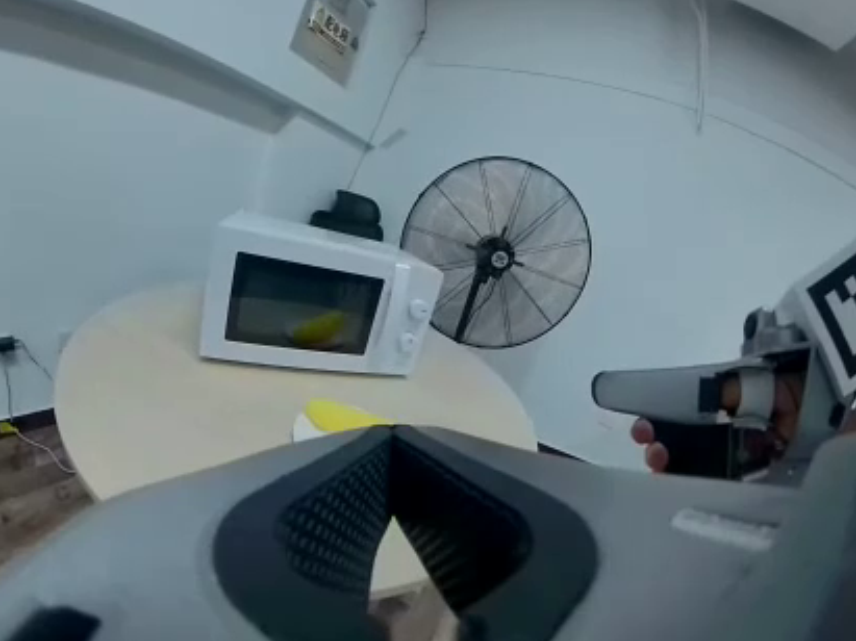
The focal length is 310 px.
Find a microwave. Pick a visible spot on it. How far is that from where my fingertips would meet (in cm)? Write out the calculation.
Where the fingertips would meet: at (406, 421), depth ≈ 11.0 cm
Microwave: at (300, 298), depth ≈ 55.0 cm
Forward = object depth - fingertip depth = 55.0 - 11.0 = 44.0 cm
Right of the fingertips ≈ -15.7 cm
Down from the fingertips ≈ -1.4 cm
Straight-line distance = √(forward² + right² + down²) = √(44.0² + (-15.7)² + (-1.4)²) = 46.7 cm
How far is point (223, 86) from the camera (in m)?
1.11
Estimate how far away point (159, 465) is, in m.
0.29
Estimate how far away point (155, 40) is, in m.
0.76
